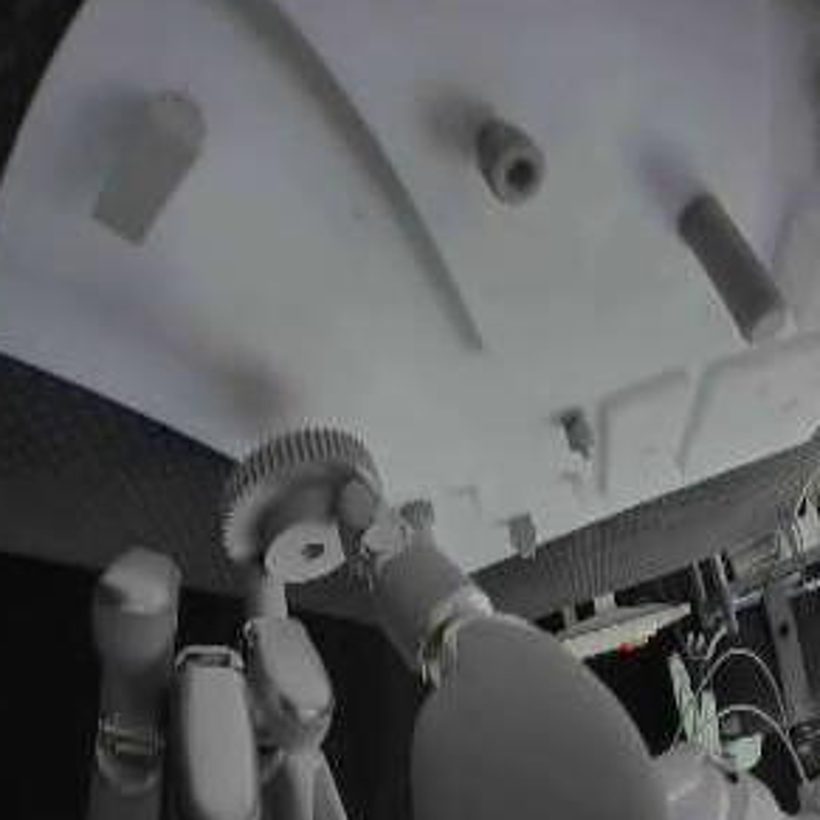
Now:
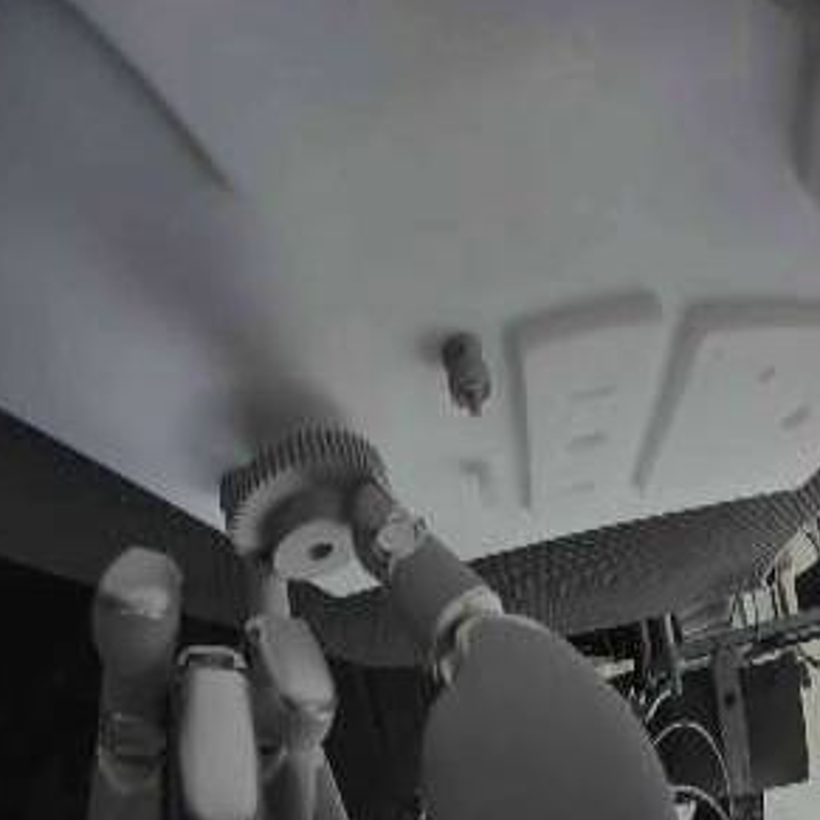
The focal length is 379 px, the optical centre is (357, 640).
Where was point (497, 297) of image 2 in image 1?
[594, 387]
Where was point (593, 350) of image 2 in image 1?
[647, 405]
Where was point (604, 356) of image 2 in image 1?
[654, 406]
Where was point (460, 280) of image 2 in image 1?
[575, 383]
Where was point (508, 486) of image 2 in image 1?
[588, 483]
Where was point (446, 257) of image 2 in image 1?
[570, 374]
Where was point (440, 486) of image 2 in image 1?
[543, 490]
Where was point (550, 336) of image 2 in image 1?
[623, 404]
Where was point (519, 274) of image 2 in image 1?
[607, 375]
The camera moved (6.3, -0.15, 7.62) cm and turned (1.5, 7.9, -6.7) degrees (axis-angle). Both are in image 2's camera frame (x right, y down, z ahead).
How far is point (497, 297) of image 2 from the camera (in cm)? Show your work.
Match in image 1: (594, 387)
Lens distortion: too large to triangulate
Depth ≈ 8.8 cm
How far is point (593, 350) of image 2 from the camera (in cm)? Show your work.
Match in image 1: (647, 405)
Lens distortion: too large to triangulate
Depth ≈ 9.5 cm
